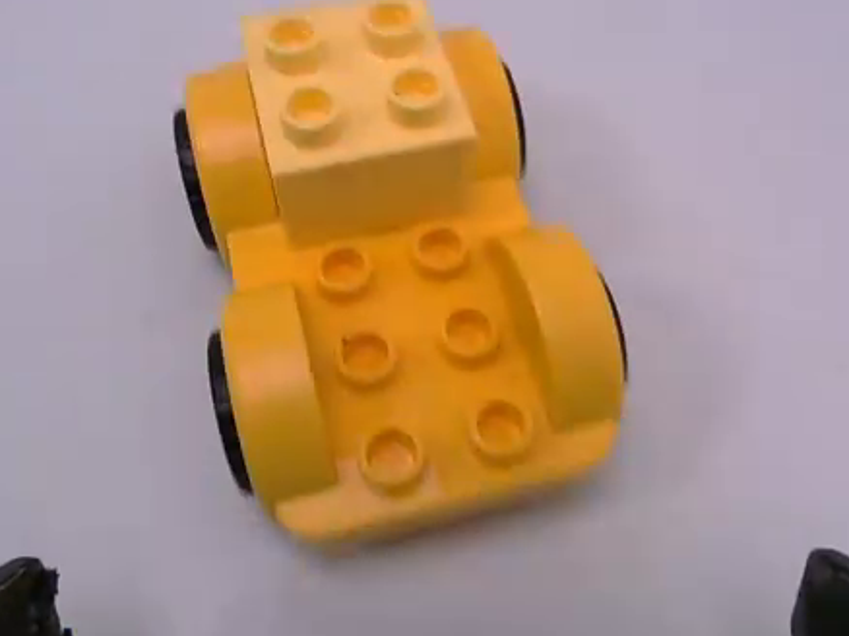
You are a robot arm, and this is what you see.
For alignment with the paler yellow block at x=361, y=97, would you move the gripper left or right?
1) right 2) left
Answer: 2
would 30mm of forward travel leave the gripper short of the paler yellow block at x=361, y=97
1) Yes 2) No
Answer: 1
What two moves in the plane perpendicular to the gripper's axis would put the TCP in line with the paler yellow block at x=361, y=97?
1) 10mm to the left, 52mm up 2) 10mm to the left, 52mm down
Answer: 1
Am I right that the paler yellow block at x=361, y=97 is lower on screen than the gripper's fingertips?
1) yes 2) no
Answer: 2
